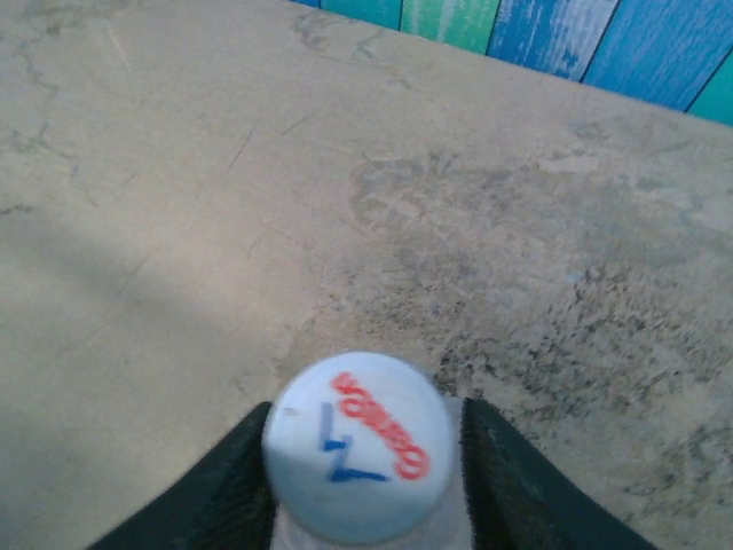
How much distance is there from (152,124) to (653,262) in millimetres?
404

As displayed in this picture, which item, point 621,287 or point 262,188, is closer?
point 621,287

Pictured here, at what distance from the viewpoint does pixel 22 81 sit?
0.404 meters

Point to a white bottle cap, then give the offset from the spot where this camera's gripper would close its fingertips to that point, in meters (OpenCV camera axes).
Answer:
(356, 448), offset (-0.003, -0.001, -0.016)

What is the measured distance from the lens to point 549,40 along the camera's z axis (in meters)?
0.413

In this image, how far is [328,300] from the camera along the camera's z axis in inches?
11.48

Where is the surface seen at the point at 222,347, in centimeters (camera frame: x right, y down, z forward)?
(-8.8, 4.6, 27.4)

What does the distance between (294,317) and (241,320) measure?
3.4 centimetres

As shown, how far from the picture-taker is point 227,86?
15.88 inches

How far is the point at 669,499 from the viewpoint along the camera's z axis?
0.763 ft

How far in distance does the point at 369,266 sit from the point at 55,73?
356 millimetres

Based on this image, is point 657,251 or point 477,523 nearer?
point 477,523

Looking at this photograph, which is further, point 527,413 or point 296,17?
point 296,17

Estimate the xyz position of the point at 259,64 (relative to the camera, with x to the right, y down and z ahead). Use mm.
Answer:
(-101, -195, 420)

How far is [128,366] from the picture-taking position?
26.7 cm

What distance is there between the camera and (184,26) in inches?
17.80

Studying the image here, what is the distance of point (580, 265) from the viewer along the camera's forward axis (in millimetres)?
308

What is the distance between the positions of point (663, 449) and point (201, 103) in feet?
1.381
